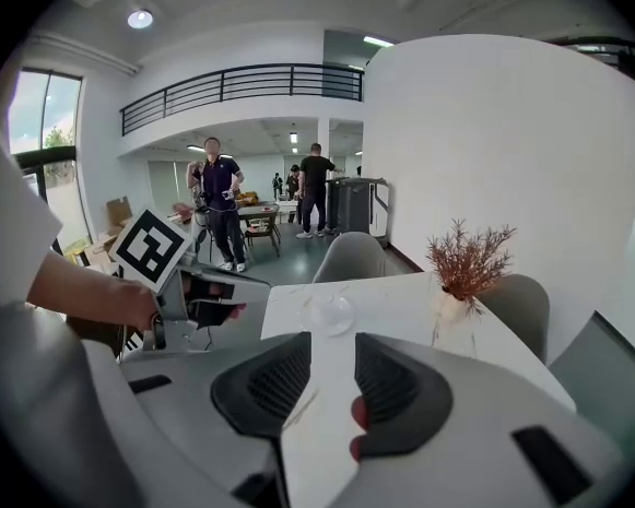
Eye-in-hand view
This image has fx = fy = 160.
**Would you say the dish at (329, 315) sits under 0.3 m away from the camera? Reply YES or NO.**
NO

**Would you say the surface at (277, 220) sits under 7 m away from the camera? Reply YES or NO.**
YES

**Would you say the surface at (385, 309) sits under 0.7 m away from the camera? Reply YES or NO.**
YES

